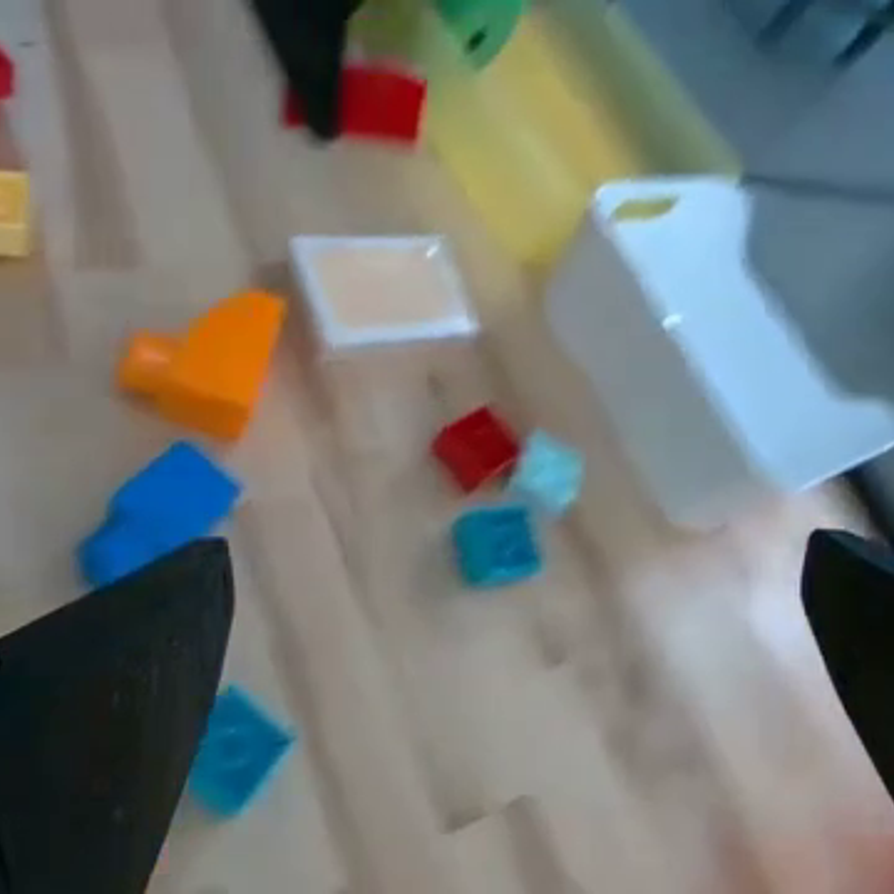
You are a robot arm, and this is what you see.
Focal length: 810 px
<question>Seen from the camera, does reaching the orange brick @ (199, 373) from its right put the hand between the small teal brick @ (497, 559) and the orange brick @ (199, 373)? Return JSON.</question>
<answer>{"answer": "yes"}</answer>
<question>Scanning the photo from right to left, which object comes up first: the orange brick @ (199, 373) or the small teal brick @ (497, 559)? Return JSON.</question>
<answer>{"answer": "the small teal brick"}</answer>
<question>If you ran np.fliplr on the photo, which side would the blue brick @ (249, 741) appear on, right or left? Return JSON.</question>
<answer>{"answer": "right"}</answer>
